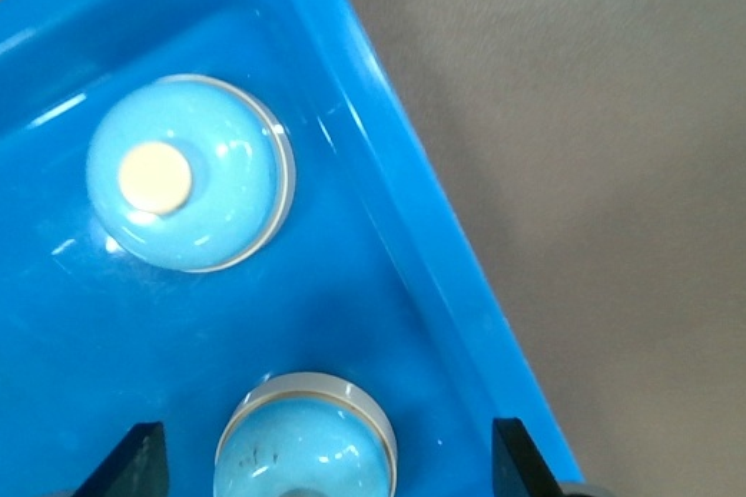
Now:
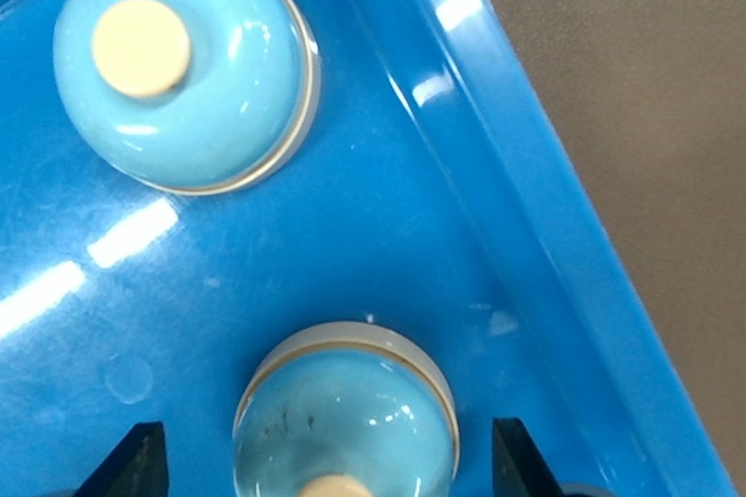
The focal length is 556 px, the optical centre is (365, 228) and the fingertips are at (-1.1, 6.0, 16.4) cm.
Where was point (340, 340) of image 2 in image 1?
[303, 389]
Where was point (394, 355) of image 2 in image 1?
[346, 404]
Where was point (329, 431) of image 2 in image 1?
[289, 465]
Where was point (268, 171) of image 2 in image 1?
[251, 253]
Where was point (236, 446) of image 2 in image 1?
[217, 472]
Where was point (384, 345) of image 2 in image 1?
[338, 395]
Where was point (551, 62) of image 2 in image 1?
[458, 158]
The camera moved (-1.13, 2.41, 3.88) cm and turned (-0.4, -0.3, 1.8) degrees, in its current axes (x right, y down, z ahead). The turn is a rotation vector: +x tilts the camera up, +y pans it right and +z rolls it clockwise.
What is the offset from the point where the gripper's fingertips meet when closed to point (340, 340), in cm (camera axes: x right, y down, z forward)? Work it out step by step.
In image 1: (303, 389)
Lens distortion: small
Without the rotation = (303, 389) rotated by (0.4, 0.3, -1.8) degrees = (311, 387)
Shift in y = 387 − 340 = 47 px
Pixels from centre = 387 − 228 = 159 px
Depth = (focal length × move down − pixels from centre × move ahead) ÷ shift = (556 × 2.41 − 159 × 3.88) ÷ 47 = (1339.96 − 616.92) ÷ 47 = 723.04 ÷ 47 = 15.4 cm
Right of the camera = (x − centre x) × depth ÷ focal length = (340 − 365) × 15.4 ÷ 556 = -0.7 cm
Down from the camera = (y − centre y) × depth ÷ focal length = (340 − 228) × 15.4 ÷ 556 = 3.1 cm
From the fingertips = (right, down, depth) − fingertips = (-0.7, 3.1, 15.4) − (-1.1, 6.0, 16.4) = (0.4, -2.9, -1.0) cm
Would closing now pinch that exact spot? no
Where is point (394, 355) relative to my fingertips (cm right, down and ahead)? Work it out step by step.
In image 1: (346, 404)
Lens distortion: small
Without the rotation = (346, 404) rotated by (0.4, 0.3, -1.8) degrees = (354, 400)
Shift in y = 400 − 355 = 45 px
Pixels from centre = 400 − 228 = 172 px
Depth = (focal length × move down − pixels from centre × move ahead) ÷ shift = (556 × 2.41 − 172 × 3.88) ÷ 45 = (1339.96 − 667.36) ÷ 45 = 672.6 ÷ 45 = 14.9 cm
Right of the camera = (x − centre x) × depth ÷ focal length = (394 − 365) × 14.9 ÷ 556 = 0.8 cm
Down from the camera = (y − centre y) × depth ÷ focal length = (355 − 228) × 14.9 ÷ 556 = 3.4 cm
From the fingertips = (right, down, depth) − fingertips = (0.8, 3.4, 14.9) − (-1.1, 6.0, 16.4) = (1.9, -2.6, -1.5) cm
Would closing now pinch that exact spot? no
